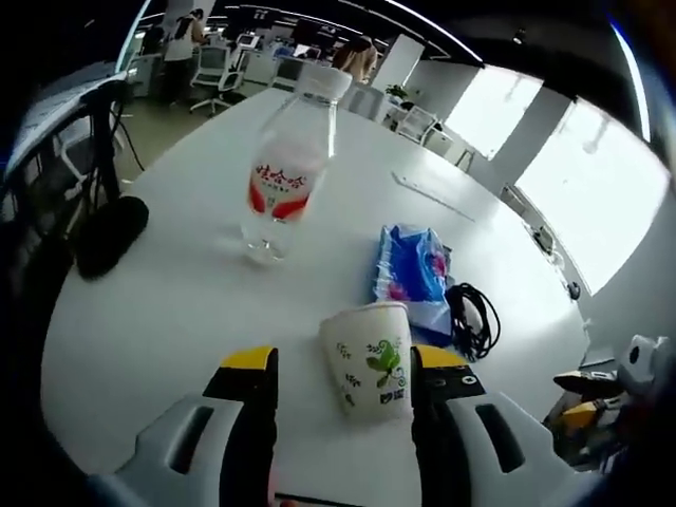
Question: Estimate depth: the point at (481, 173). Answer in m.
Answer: The camera is 2.801 meters from the point at (481, 173).

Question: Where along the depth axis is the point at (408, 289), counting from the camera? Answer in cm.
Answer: The depth is 22.1 centimeters.

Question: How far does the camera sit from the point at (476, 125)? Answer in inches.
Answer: I'd say 117.7 inches.

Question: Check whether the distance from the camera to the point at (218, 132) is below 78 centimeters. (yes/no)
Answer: yes

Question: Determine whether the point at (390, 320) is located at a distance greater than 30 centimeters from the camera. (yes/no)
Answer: no

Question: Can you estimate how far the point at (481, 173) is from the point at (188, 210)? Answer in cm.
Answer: Straight line: 362.8 centimeters.

